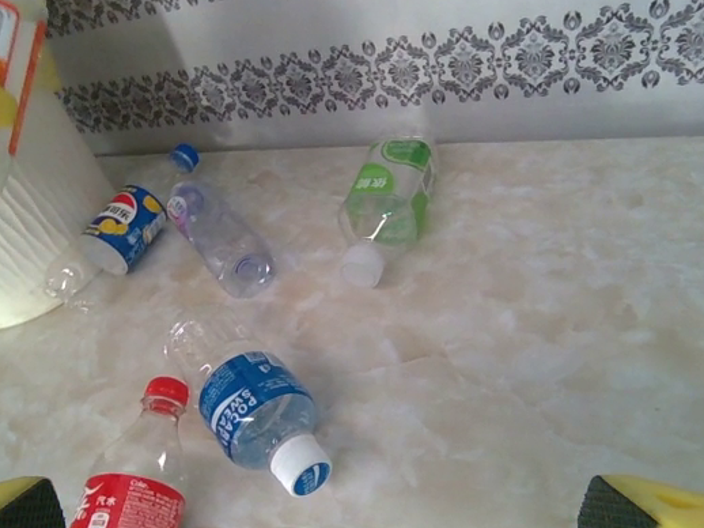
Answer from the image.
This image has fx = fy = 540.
Input: Which direction, right or left, gets the white cap near (301,464) over to the red cap near (167,391)?
(1) right
(2) left
Output: 2
Input: Estimate the width of the blue-and-red-labelled bottle near (127,227): is it below 1 inch?
(1) No
(2) Yes
Output: 1
Input: Is the blue-and-red-labelled bottle near (127,227) on the right-hand or left-hand side of the white cap near (301,464) in this picture?
(1) left
(2) right
Output: 1
Input: relative to the red cap near (167,391), is the green-labelled bottle near (388,195) left or right in the picture?
(1) left
(2) right
Output: 2
Input: which direction in depth does the white cap near (301,464) travel to get to the blue-and-red-labelled bottle near (127,227): farther from the camera or closer to it?
(1) farther
(2) closer
Output: 1
Input: Which way does the white cap near (301,464) have to go in the picture to reach the blue-and-red-labelled bottle near (127,227)? Up or down?
(1) up
(2) down
Output: 1
Input: If the robot picked up the white cap near (301,464), which way would it have to carry it in the image to reach the green-labelled bottle near (388,195), down or up?
(1) down
(2) up
Output: 2
Input: To get the red cap near (167,391) to the blue-and-red-labelled bottle near (127,227), which way does it have to go in the frame: down or up?
(1) down
(2) up
Output: 2
